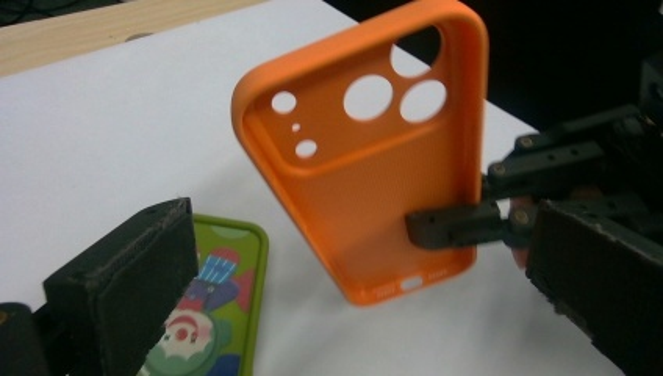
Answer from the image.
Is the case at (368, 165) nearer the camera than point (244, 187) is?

Yep.

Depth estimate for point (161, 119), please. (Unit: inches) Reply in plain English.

Point (161, 119) sits 10.8 inches from the camera.

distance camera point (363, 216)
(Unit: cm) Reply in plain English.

Point (363, 216) lies at roughly 15.2 centimeters from the camera.

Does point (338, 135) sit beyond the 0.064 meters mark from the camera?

Yep.

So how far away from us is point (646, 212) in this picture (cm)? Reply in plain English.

Point (646, 212) lies at roughly 13.3 centimeters from the camera.

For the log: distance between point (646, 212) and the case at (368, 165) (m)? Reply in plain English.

Point (646, 212) and the case at (368, 165) sit about 0.112 meters from each other.

